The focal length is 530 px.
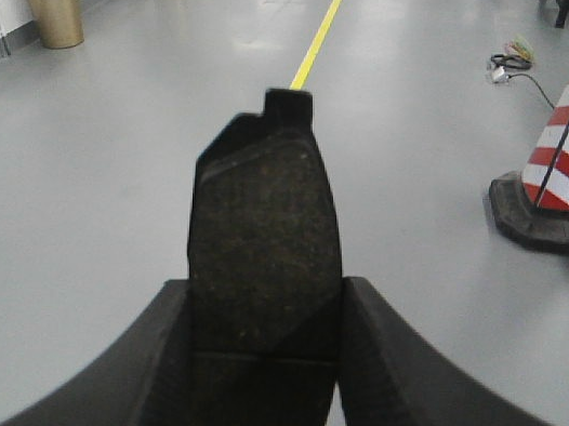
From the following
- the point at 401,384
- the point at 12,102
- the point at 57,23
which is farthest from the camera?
the point at 57,23

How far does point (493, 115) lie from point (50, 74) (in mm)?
2251

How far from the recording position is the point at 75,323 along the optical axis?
143.8 cm

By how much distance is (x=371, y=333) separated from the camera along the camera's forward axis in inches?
3.93

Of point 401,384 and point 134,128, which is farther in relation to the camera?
point 134,128

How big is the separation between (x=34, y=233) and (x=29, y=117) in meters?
0.912

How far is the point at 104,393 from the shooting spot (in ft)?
0.262

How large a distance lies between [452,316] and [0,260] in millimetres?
1345

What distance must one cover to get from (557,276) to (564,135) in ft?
1.345

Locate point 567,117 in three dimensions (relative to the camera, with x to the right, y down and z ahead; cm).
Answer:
(81.6, -27.9, 157.2)

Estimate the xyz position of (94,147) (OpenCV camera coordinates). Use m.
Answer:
(-0.788, -0.272, 2.181)

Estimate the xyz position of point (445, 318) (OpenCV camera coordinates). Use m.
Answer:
(0.429, 0.282, 1.473)

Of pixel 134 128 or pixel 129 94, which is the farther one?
pixel 129 94

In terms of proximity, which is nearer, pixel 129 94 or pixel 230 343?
pixel 230 343

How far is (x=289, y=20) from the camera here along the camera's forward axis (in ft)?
11.347

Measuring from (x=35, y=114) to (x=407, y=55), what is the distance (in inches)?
77.07

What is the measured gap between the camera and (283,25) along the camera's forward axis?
338.2 centimetres

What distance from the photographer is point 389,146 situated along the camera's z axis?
2186 mm

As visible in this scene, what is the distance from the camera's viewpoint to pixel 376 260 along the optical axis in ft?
5.420

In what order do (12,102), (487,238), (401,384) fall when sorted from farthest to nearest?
(12,102) → (487,238) → (401,384)

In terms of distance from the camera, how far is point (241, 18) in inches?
137.57

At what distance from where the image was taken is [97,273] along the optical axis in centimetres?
159.0
